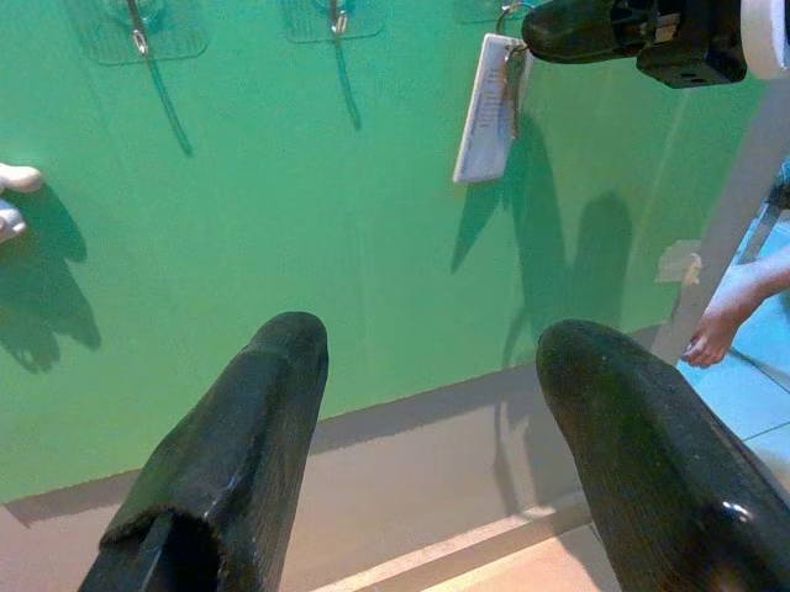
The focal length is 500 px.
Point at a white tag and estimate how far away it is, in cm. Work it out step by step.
Pixel: (486, 141)
Endpoints: (479, 180), (510, 38)
Size in pixels = sqrt((510 - 479)^2 + (180 - 38)^2) = 145 px
True size: about 8.4 cm
Distance = focal length * true size / size in pixels = 500 * 8.4 / 145 = 29.0 cm
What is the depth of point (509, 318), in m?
0.419
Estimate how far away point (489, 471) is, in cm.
61.0
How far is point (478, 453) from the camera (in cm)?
56.6
